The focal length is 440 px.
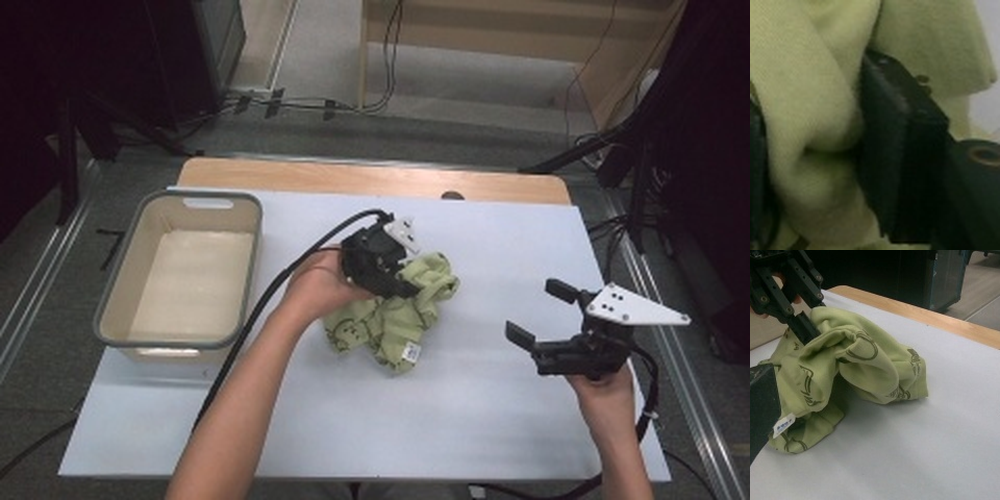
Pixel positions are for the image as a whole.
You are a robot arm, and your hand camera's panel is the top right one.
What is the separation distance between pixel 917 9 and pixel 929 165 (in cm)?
3.6

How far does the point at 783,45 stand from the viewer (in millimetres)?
83

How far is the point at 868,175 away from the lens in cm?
9.6

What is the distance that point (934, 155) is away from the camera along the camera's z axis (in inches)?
3.33

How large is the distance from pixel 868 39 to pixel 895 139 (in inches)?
1.09

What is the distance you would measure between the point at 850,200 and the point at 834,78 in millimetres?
28

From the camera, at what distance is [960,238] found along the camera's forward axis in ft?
0.26

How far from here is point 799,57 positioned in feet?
0.28

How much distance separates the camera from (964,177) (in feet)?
0.25

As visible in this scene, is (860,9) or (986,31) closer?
(860,9)

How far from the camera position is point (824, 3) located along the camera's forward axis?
96 mm

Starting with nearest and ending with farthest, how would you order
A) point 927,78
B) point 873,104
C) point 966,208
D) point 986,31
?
point 966,208 < point 873,104 < point 927,78 < point 986,31

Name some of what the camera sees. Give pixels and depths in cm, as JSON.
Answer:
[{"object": "cloth", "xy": [759, 11], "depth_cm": 8.3}]

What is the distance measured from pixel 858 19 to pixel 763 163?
38 mm

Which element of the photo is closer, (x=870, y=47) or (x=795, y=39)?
(x=795, y=39)

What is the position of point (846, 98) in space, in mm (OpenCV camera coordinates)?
(-6, -5, 89)

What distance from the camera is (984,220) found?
0.07 metres

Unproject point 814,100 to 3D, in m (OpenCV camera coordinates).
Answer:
(-0.012, -0.005, 0.084)
